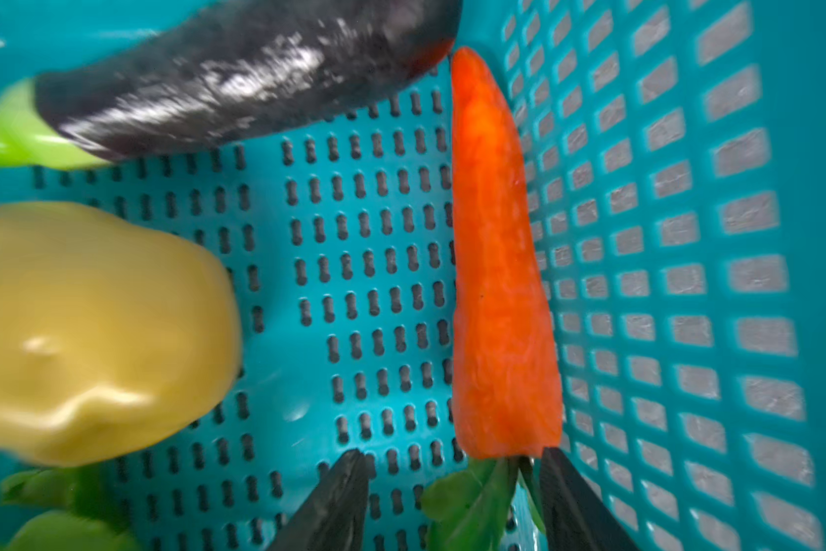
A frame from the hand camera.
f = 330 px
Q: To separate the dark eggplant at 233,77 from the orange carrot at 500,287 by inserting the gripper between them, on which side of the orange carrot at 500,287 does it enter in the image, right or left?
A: left
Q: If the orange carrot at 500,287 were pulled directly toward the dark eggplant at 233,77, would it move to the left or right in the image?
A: left
